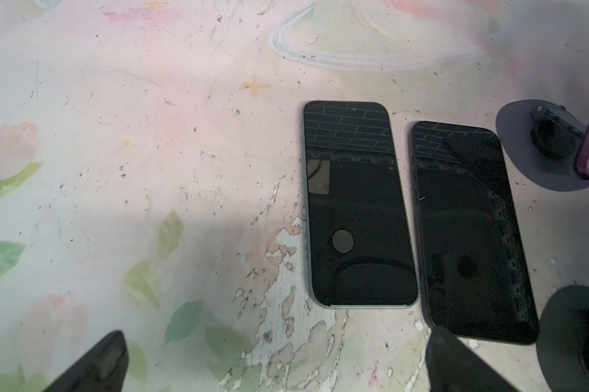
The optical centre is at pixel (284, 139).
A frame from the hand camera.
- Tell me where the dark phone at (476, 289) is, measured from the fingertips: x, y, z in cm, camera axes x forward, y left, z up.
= (10.9, -13.7, -2.6)
